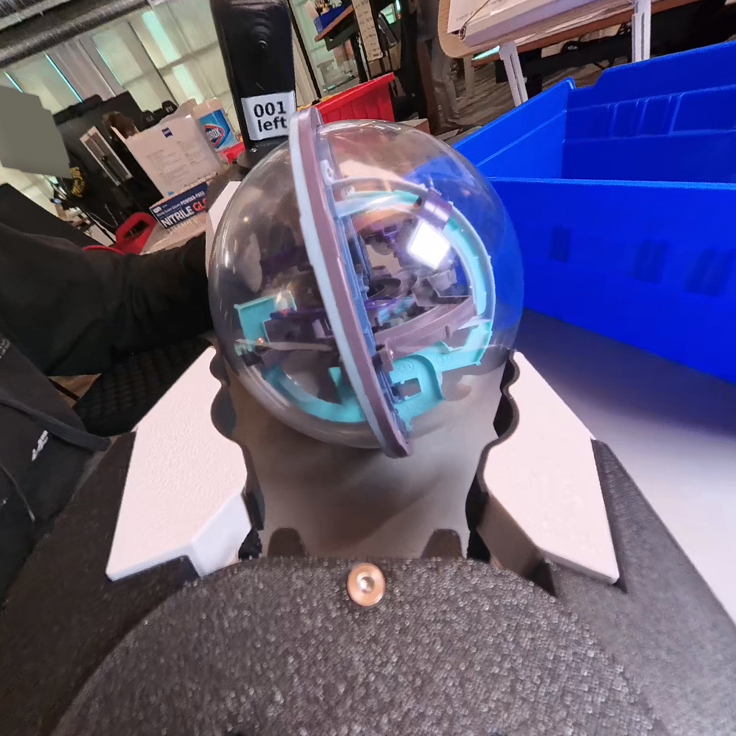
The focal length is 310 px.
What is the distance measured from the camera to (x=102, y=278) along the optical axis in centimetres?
36.3

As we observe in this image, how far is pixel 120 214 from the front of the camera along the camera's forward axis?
2834 mm

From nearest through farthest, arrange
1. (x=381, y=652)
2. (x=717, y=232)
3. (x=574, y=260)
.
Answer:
(x=381, y=652)
(x=717, y=232)
(x=574, y=260)

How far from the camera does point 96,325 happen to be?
36.4 centimetres

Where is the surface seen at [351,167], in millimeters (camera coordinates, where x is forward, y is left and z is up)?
(102, 6, 66)

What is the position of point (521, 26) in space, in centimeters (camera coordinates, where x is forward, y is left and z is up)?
(32.5, -16.1, 35.9)

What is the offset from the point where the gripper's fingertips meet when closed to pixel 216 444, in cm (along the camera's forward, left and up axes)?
(-7.4, 3.9, -3.4)

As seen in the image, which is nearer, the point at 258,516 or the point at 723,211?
the point at 258,516

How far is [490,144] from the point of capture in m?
0.29

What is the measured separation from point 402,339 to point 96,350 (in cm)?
44.3

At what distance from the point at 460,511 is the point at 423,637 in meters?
0.13

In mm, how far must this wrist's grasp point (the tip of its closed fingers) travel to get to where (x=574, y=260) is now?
138

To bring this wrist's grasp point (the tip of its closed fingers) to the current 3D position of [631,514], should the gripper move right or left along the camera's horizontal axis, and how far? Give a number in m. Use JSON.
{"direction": "right", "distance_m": 0.055}

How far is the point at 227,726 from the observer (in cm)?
3.7

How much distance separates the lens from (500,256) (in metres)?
0.11

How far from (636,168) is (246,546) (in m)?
0.44

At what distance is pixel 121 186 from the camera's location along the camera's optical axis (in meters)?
2.34

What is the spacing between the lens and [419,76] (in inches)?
110.14

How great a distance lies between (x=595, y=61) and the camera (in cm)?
134.8

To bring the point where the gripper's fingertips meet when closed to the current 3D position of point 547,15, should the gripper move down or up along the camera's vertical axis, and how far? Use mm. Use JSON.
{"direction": "up", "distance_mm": 329}

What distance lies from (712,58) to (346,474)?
395 millimetres

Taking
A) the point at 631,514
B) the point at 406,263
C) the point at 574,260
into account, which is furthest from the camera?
the point at 574,260

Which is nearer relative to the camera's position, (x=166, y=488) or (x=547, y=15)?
(x=166, y=488)

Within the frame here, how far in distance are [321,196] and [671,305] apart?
18.5cm

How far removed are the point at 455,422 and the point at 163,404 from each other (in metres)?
0.16

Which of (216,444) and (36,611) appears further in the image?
(216,444)

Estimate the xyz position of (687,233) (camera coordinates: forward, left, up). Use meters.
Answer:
(0.132, -0.137, 0.058)
